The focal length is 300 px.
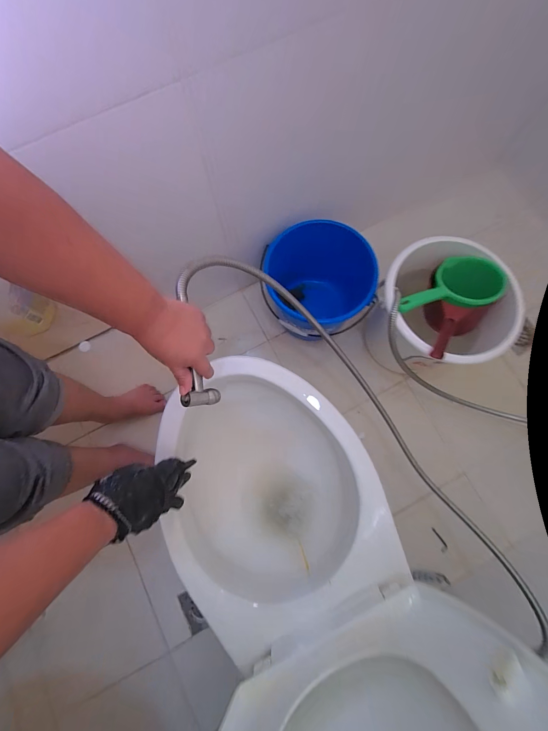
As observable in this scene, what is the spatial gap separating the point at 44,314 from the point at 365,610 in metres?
1.027

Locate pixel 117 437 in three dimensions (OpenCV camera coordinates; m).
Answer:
(-0.449, 0.207, 0.868)

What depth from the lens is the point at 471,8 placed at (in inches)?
20.05

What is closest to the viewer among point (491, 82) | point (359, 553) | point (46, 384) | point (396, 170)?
point (359, 553)

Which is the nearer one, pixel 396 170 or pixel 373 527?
pixel 373 527

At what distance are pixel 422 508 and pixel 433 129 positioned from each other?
1.031 meters

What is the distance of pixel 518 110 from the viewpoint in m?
0.761

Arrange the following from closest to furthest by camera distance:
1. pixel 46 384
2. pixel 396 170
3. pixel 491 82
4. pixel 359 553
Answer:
pixel 359 553, pixel 46 384, pixel 491 82, pixel 396 170

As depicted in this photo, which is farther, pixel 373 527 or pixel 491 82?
pixel 491 82

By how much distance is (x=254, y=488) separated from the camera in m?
0.648

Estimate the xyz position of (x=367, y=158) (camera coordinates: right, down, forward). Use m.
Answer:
(0.280, -0.622, 0.911)

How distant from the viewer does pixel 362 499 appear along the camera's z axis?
1.621 feet

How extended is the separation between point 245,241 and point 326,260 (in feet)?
0.695

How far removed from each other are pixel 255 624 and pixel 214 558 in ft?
0.469

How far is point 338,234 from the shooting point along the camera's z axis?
72.3 centimetres

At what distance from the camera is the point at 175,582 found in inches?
31.11

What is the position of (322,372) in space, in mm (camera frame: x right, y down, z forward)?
(144, 21, 906)

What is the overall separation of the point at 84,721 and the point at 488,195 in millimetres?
1824

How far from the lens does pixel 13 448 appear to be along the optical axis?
49.7 centimetres

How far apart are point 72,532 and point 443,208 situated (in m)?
1.276

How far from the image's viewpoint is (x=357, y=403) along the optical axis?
2.847 ft

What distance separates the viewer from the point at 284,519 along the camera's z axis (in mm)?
606

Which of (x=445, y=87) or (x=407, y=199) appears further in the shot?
(x=407, y=199)
